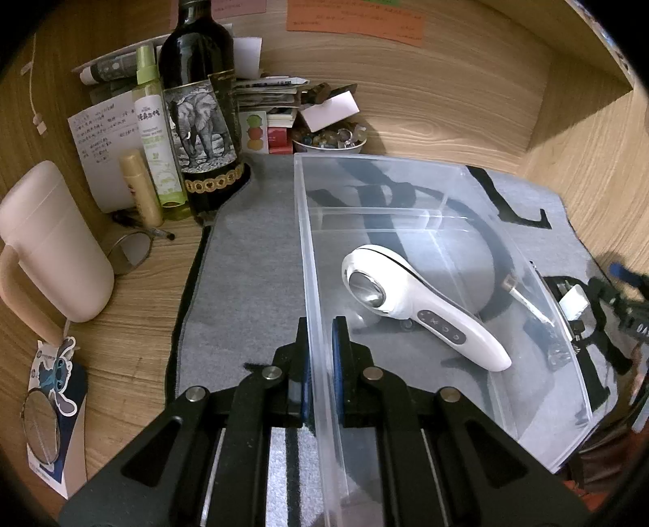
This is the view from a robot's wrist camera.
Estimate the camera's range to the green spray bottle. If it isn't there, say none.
18.4 cm.
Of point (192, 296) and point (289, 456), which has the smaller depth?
Point (289, 456).
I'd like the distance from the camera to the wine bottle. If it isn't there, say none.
15.3 cm.
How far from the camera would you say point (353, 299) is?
19.4 cm.
